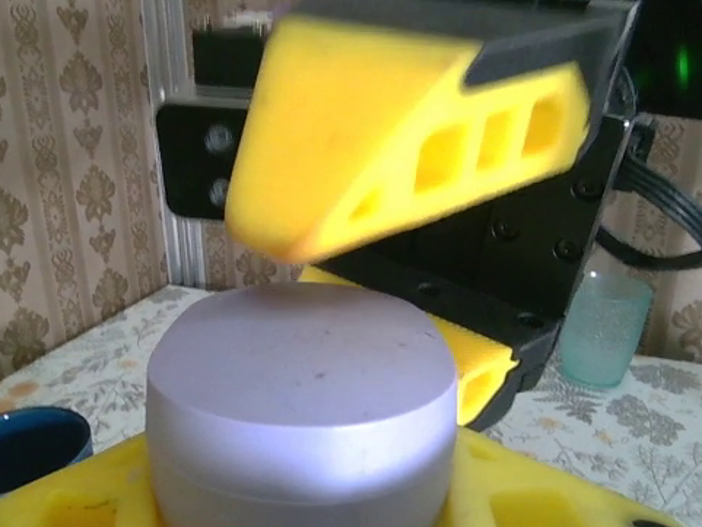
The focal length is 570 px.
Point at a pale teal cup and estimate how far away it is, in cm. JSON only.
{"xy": [603, 329], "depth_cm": 51.9}
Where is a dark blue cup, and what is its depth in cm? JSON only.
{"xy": [19, 445], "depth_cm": 38.2}
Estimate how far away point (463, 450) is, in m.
0.074
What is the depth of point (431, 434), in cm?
6.1
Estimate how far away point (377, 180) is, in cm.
7.7
